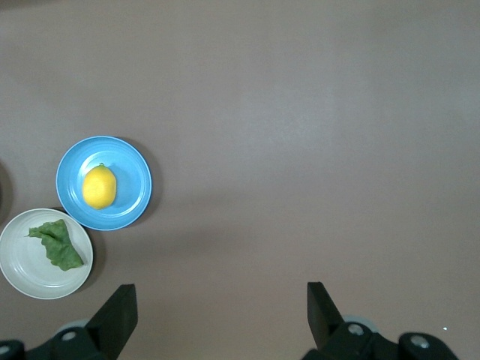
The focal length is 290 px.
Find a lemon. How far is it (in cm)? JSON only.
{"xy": [98, 188], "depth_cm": 55.9}
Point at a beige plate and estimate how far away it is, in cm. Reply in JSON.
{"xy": [27, 271], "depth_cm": 61.8}
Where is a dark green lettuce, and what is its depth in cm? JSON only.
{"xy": [58, 244], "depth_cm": 60.6}
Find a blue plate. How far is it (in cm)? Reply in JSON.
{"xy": [136, 202], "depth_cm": 61.6}
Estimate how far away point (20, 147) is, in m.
0.613
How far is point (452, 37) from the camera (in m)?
0.604
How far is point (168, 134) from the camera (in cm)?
61.5
